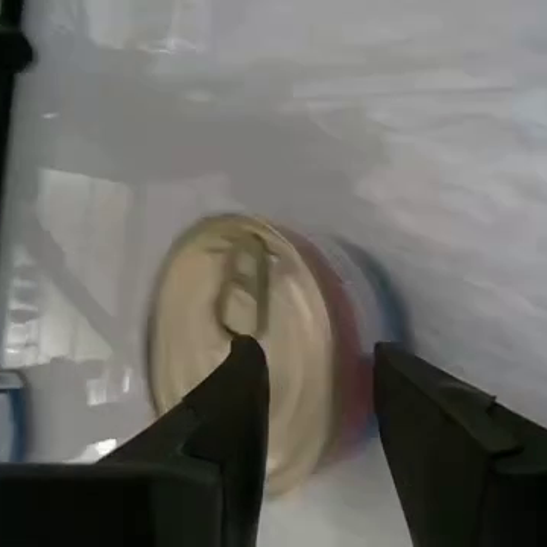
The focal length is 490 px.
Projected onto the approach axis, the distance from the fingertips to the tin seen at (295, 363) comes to 0.018 metres.
